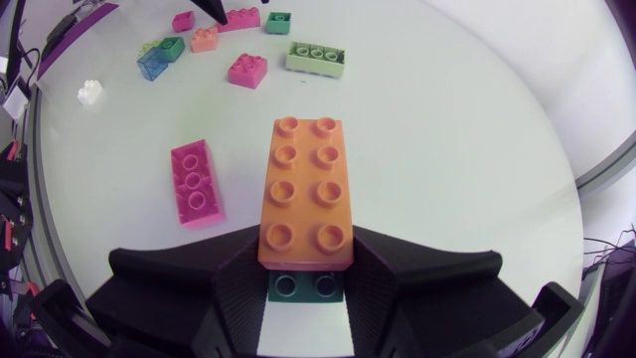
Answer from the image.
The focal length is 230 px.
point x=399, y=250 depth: 6.1 cm
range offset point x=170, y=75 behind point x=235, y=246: 15.6 cm
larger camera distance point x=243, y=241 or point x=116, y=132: point x=116, y=132
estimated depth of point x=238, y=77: 21.0 cm
